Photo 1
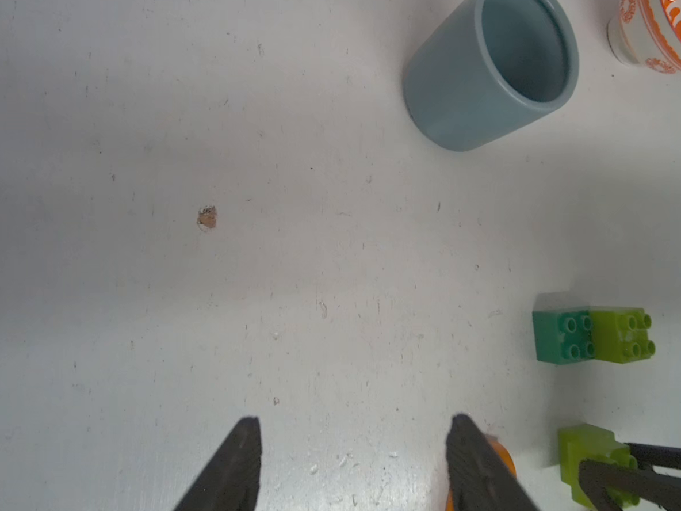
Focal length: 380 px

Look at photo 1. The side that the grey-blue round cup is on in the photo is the right.
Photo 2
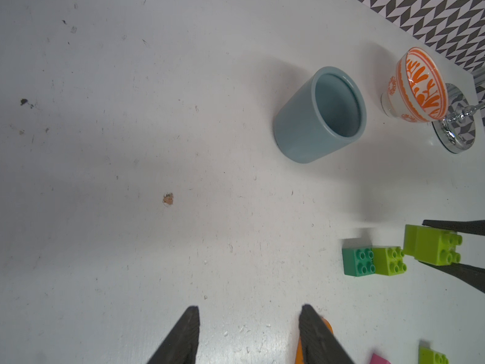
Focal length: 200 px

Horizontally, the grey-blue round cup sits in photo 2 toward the right.
